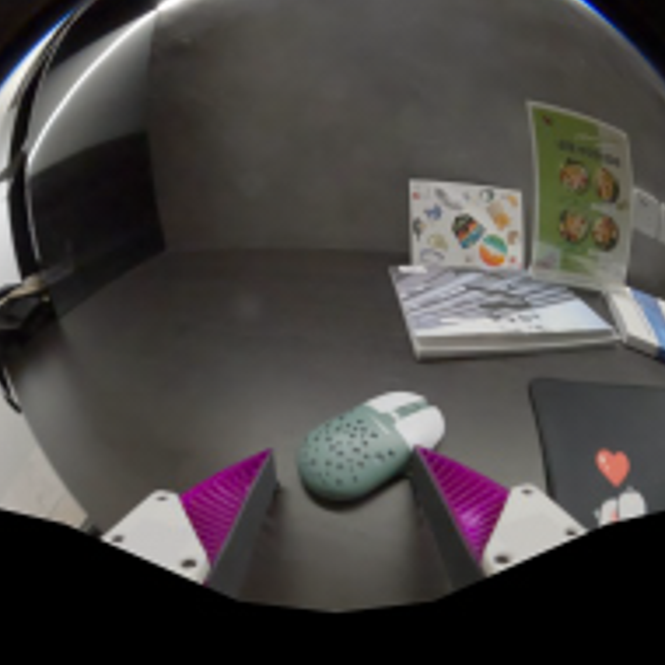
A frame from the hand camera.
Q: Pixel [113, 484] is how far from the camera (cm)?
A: Roughly 17.2 cm
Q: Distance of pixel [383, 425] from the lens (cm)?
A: Roughly 17.6 cm
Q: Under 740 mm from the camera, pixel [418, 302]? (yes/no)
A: Yes
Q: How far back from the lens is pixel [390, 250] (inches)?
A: Roughly 22.8 in
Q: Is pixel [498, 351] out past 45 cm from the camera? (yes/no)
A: No
